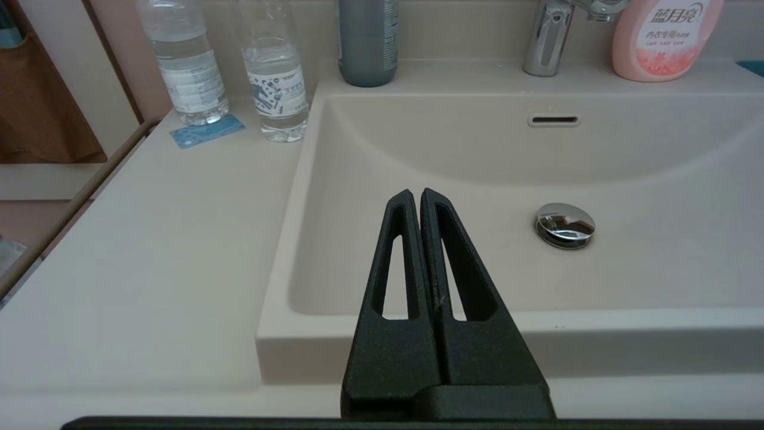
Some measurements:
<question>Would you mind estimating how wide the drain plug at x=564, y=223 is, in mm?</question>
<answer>Roughly 64 mm.</answer>
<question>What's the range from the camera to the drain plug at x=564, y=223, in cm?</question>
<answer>Somewhere near 45.3 cm.</answer>
